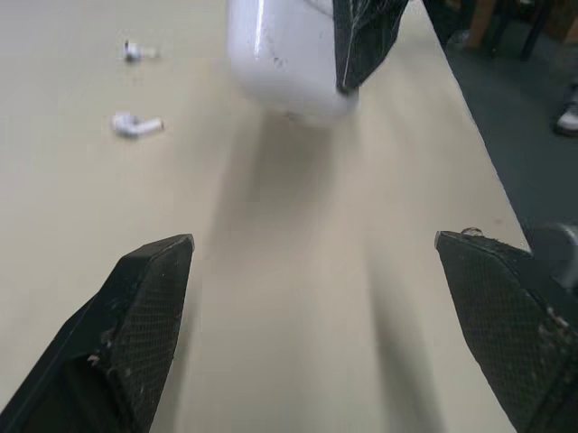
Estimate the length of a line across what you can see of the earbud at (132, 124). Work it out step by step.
Actual span ≈ 3.0 cm
Endpoints: (112, 121), (158, 130)
Apparent span = √((158 − 112)² + (130 − 121)²) = 47 px
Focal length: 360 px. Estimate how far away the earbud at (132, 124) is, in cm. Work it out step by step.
Depth = focal length × actual span ÷ apparent span = 360 × 3.0 ÷ 47 = 23.0 cm
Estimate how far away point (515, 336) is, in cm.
6.7
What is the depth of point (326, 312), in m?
0.149
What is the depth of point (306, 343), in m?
0.139
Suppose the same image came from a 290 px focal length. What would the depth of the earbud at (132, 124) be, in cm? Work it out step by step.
Depth = focal length × actual span ÷ apparent span = 290 × 3.0 ÷ 47 = 18.5 cm
